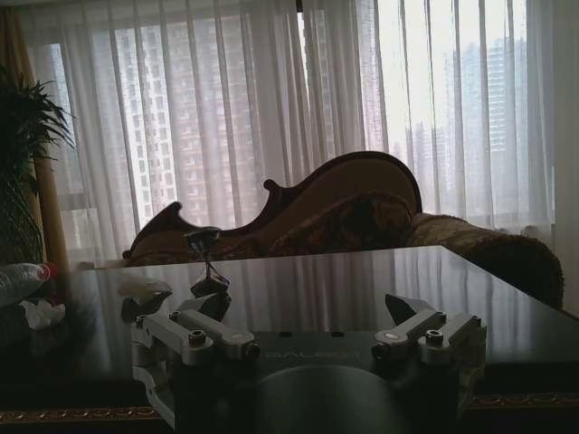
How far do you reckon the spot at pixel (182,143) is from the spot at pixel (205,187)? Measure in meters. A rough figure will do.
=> 0.4
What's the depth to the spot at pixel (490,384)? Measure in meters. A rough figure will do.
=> 0.3
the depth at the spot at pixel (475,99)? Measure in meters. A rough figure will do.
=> 2.4
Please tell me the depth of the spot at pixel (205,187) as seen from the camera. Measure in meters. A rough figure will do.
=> 2.6
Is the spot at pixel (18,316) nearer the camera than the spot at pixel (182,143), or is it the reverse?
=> spot at pixel (18,316)
